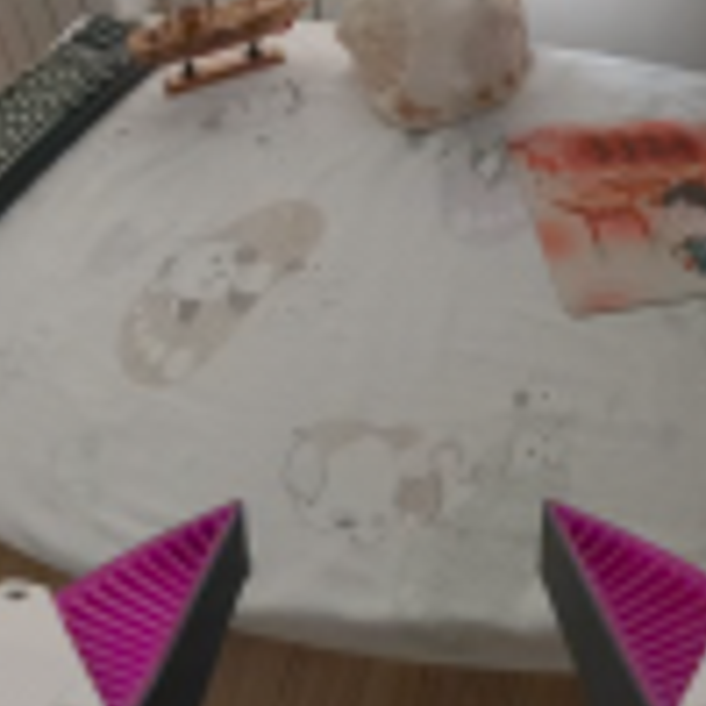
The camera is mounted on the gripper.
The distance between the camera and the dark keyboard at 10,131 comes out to 52.0 centimeters.
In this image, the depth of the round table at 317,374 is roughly 41.4 centimeters.
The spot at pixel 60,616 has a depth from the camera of 9.9 centimeters.
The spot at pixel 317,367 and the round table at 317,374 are 0.6 centimeters apart.
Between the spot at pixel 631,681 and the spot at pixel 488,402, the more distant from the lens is the spot at pixel 488,402.
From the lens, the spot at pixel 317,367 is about 41.7 centimeters away.
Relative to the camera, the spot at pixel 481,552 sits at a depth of 34.6 centimeters.
